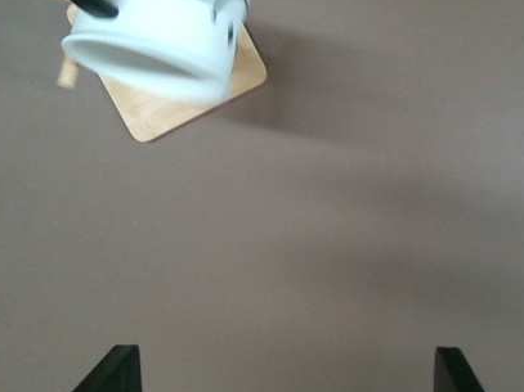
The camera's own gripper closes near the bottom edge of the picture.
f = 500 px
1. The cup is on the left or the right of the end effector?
Left.
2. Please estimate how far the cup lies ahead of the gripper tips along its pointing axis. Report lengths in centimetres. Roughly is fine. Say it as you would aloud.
Nine centimetres.
